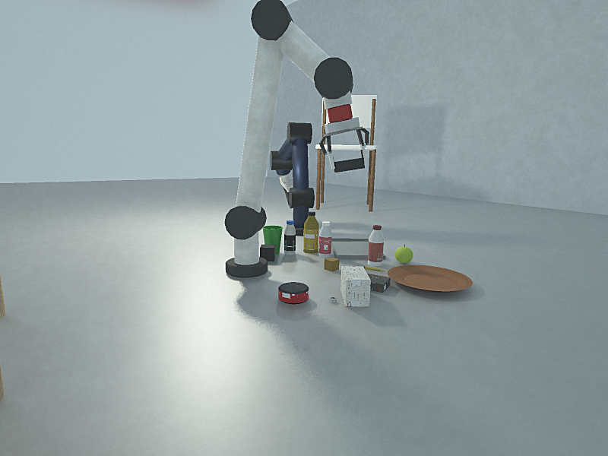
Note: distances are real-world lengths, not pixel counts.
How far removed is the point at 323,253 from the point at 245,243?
361 mm

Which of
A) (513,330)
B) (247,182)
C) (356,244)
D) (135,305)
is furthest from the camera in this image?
(356,244)

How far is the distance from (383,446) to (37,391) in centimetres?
56.1

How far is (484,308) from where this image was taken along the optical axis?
990mm

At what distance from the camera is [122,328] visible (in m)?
0.840

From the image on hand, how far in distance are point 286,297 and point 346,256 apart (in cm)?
49.0

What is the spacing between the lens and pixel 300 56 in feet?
3.485

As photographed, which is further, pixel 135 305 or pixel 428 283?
pixel 428 283

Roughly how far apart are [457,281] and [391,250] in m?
0.427

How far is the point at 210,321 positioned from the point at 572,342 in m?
0.817

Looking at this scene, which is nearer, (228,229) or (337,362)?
(337,362)

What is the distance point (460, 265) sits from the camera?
138.0cm

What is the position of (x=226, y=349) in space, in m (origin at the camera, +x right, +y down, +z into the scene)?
(-0.159, 0.248, 0.758)

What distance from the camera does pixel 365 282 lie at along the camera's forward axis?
974 mm

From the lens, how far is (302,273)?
1.255m

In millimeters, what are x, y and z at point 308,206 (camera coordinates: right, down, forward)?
(24, -106, 1829)

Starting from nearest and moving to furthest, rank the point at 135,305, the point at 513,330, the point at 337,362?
the point at 337,362, the point at 513,330, the point at 135,305

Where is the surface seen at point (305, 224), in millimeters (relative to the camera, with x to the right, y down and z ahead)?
(8, -14, 1493)

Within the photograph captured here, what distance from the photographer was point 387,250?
1579 millimetres

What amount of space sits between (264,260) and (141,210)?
1582mm

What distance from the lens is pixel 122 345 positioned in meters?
0.768

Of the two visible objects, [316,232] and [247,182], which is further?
[316,232]

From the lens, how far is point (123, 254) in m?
1.440
